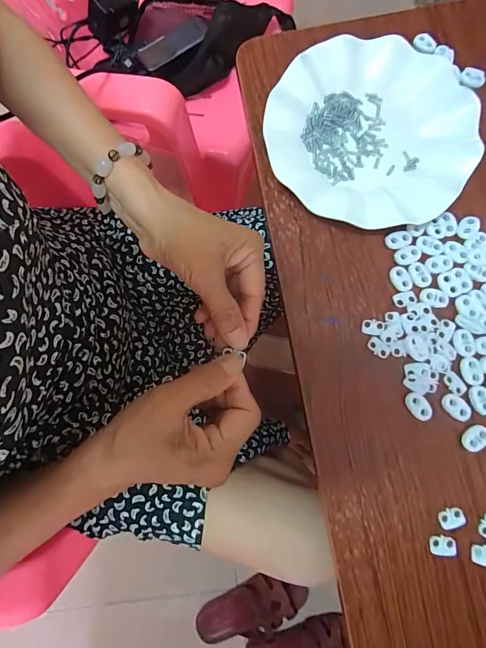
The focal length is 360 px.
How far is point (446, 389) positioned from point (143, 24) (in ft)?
2.50

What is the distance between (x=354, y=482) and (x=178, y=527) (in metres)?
0.20

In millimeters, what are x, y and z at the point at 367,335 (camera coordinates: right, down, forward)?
(105, 6, 334)

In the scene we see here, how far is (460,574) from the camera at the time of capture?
0.32 meters

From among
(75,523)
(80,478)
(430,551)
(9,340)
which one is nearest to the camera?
(9,340)

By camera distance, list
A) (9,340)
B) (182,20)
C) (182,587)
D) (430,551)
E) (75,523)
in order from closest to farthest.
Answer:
(9,340)
(430,551)
(75,523)
(182,20)
(182,587)

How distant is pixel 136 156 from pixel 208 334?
5.81 inches

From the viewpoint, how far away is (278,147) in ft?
1.05

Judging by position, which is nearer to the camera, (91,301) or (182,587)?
(91,301)

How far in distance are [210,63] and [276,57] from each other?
0.28m

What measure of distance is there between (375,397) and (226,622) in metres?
0.70

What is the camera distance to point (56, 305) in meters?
0.28

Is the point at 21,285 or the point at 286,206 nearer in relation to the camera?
the point at 21,285

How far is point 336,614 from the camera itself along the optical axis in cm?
81.5

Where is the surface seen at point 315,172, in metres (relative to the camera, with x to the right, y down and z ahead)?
(0.067, -0.146, 0.335)

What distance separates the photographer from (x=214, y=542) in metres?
0.41

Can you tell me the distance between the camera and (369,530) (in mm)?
327

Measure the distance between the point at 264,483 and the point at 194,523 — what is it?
8.4 cm

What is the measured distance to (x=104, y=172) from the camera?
244 millimetres

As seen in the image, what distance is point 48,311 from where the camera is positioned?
0.878 feet

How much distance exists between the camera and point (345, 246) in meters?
0.34

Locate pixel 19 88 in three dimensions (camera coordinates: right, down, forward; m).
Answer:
(-0.181, -0.190, 0.249)

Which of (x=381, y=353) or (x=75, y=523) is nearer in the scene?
(x=381, y=353)
